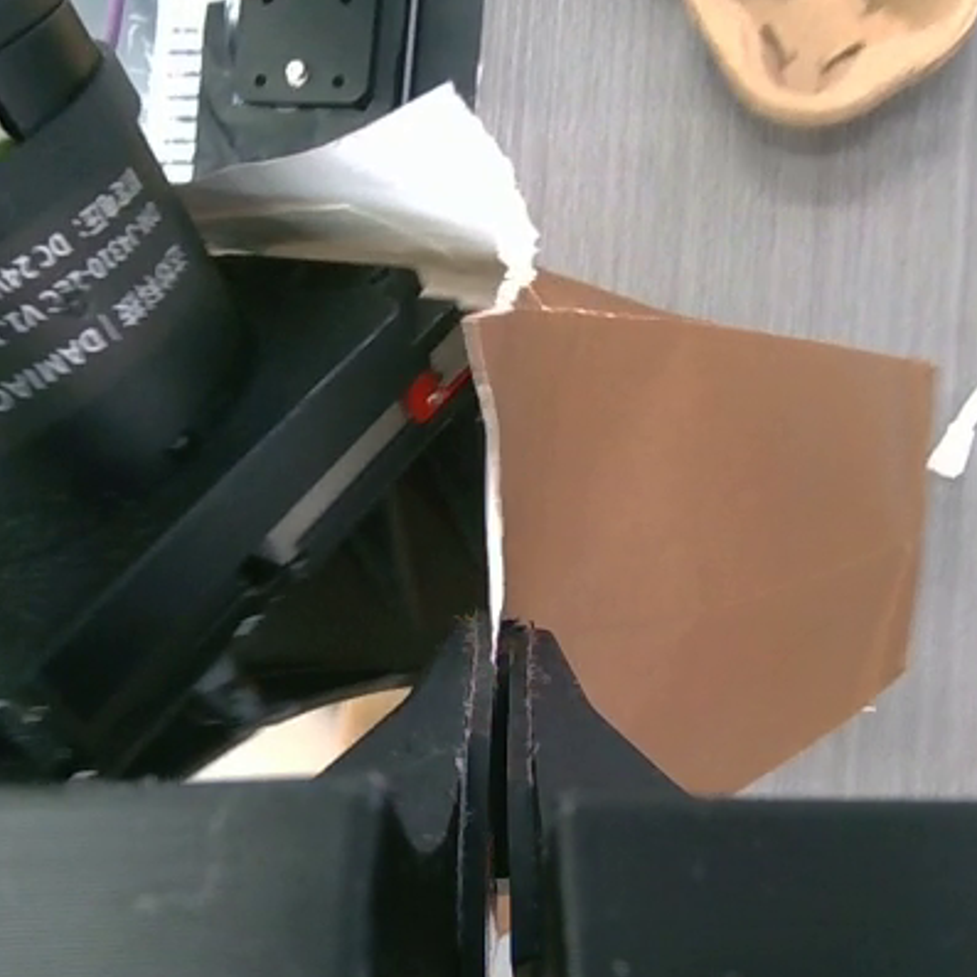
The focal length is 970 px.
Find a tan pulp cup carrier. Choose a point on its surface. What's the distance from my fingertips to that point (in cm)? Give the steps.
Where the fingertips would meet: pixel (507, 652), depth ≈ 14.9 cm
Tan pulp cup carrier: pixel (820, 33), depth ≈ 41.8 cm
Ahead = object depth − fingertip depth = 41.8 − 14.9 = 26.9 cm
Right of the fingertips ≈ 13.2 cm
Down from the fingertips ≈ -23.8 cm
Distance = √(ahead² + right² + down²) = √(26.9² + 13.2² + (-23.8)²) = 38.3 cm
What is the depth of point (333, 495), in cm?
13.1
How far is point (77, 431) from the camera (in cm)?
10.9
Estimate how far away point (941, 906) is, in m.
0.03
